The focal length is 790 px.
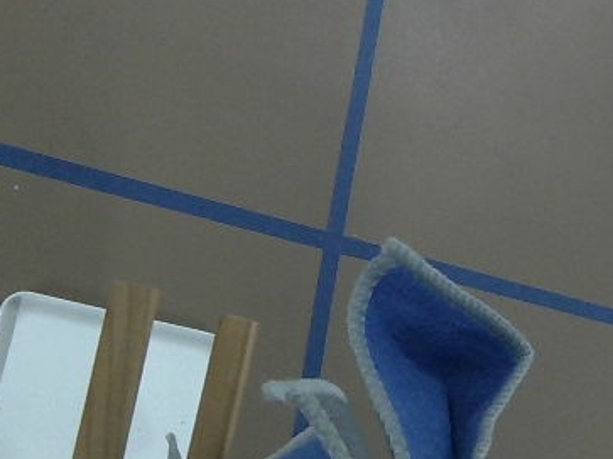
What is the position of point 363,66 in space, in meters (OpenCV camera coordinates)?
(0.033, -0.092, 0.446)

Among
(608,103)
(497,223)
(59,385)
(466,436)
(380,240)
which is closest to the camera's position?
(466,436)

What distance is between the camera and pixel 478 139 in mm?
470

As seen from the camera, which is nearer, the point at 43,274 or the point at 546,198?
the point at 43,274

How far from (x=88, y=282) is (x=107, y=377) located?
142 mm

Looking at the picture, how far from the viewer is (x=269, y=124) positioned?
419 millimetres

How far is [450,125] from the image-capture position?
18.22 inches

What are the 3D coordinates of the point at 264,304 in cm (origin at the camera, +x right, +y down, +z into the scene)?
(-2.2, 3.9, 40.3)

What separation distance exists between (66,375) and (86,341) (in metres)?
0.017

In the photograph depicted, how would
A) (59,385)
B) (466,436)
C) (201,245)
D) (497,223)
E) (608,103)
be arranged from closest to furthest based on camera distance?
(466,436) → (59,385) → (201,245) → (497,223) → (608,103)

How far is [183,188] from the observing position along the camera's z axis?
396 mm

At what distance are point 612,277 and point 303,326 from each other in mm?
217

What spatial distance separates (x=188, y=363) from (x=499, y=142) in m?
0.230

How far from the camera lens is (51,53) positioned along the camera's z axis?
14.99 inches

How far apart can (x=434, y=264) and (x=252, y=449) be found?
14.5cm

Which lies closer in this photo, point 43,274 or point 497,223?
point 43,274

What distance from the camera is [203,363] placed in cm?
38.4

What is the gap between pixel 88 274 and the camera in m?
0.373

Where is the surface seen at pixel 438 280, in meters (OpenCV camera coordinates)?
(0.028, 0.011, 0.168)

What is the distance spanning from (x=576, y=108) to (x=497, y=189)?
0.087 metres

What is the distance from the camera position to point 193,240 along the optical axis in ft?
1.293

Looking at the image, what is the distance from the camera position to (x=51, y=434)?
0.355 metres

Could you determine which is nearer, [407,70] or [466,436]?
[466,436]
